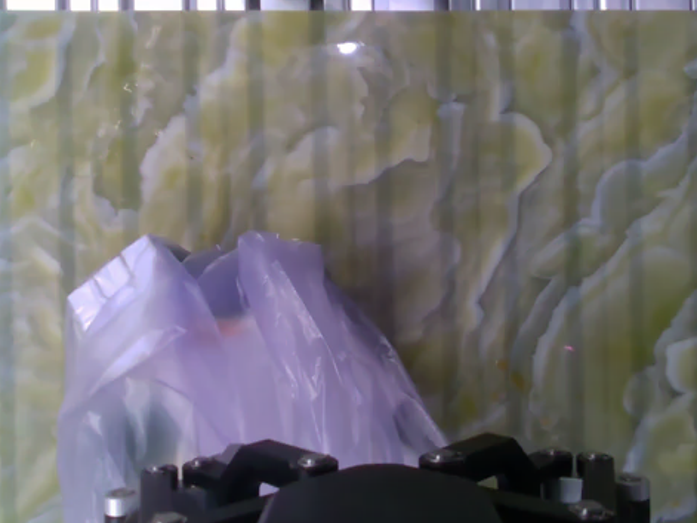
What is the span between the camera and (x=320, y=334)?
1.041ft

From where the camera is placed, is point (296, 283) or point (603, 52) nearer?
point (296, 283)

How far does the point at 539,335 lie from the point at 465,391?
0.196 ft

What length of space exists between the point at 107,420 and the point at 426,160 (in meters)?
0.24

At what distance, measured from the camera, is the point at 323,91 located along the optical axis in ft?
1.40

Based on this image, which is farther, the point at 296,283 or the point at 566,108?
the point at 566,108

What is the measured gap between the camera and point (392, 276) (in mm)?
427

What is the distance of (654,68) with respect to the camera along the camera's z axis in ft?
1.38

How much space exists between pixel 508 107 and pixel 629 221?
0.11 m

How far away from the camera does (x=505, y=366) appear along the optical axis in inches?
16.69

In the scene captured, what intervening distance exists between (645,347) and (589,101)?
16.2cm

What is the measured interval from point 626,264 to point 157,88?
31.9 cm

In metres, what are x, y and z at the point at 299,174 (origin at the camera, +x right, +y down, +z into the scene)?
(-0.031, -0.056, 0.429)

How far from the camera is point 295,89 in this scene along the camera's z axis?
1.407 feet

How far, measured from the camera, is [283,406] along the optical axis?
1.080 ft

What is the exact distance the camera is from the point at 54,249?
1.430 feet

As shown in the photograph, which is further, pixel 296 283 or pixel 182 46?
pixel 182 46

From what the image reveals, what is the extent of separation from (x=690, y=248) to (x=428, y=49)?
211 millimetres

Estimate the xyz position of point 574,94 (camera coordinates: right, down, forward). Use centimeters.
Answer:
(14.5, -10.7, 42.1)

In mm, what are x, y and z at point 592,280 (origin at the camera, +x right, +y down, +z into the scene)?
(157, 12, 421)

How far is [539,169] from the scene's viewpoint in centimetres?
42.2
